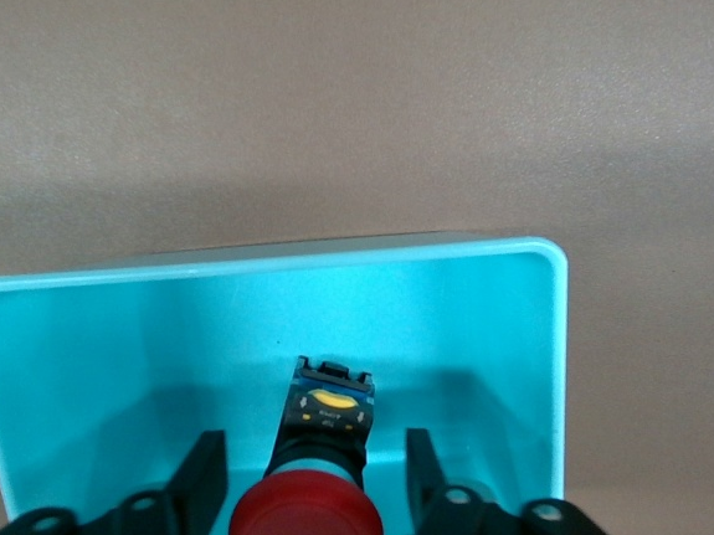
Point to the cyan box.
(x=94, y=340)
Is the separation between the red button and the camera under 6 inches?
yep
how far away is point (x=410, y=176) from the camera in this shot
~6.8 inches
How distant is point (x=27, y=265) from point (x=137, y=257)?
~1.8 inches
